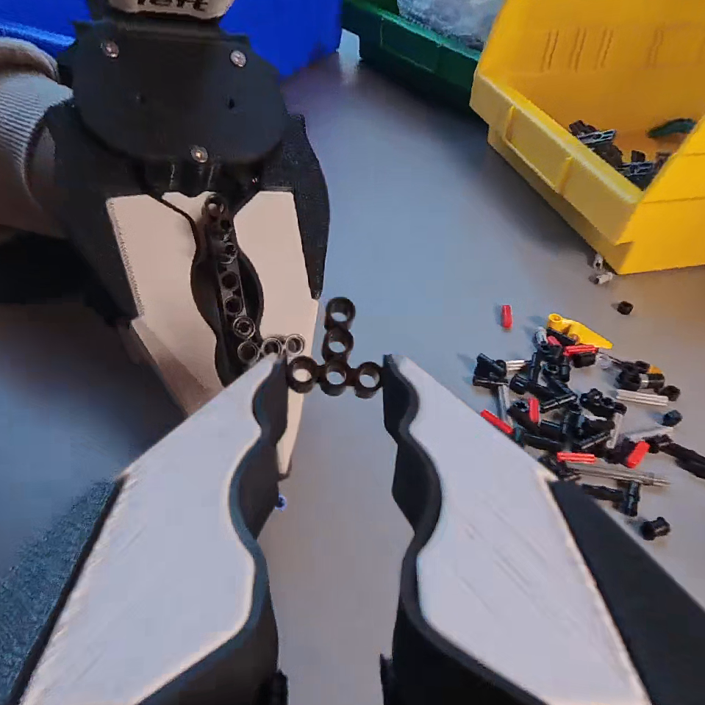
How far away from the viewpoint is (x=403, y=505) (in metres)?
0.110

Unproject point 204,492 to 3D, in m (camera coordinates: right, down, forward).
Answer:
(-0.023, 0.022, 0.089)

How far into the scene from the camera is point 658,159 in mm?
470

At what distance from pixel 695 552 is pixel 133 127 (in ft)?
0.832

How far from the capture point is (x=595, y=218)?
35.3cm

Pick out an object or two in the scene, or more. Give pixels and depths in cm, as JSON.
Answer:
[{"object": "green bin", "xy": [407, 33], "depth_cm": 53.7}]

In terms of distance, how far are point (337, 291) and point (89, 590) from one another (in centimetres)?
26.9

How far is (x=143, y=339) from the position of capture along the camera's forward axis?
0.621ft

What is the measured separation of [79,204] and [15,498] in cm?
11.1

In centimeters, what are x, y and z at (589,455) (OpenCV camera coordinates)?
(10.0, 4.5, 24.9)

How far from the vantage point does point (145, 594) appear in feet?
0.235

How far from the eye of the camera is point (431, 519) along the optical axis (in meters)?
0.087

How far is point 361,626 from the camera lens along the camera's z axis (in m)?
0.189

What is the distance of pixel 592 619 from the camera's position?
2.74 inches
